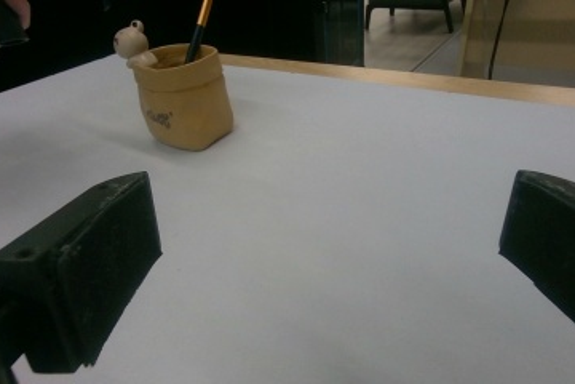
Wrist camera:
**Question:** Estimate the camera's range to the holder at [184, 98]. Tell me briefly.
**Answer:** From the viewpoint of this photo, the holder at [184, 98] is 28.9 centimeters away.

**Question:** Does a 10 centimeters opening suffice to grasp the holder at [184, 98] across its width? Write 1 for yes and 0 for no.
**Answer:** 1

